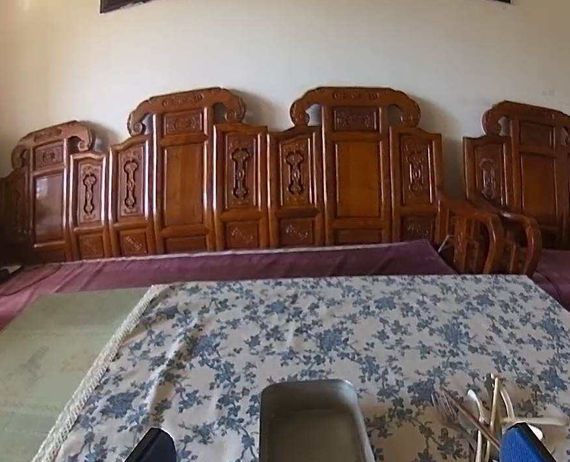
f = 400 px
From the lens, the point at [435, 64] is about 5.1 ft away.
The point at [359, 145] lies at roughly 5.2 ft from the camera.
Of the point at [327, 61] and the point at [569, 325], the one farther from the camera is the point at [327, 61].
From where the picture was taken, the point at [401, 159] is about 5.2 ft away.
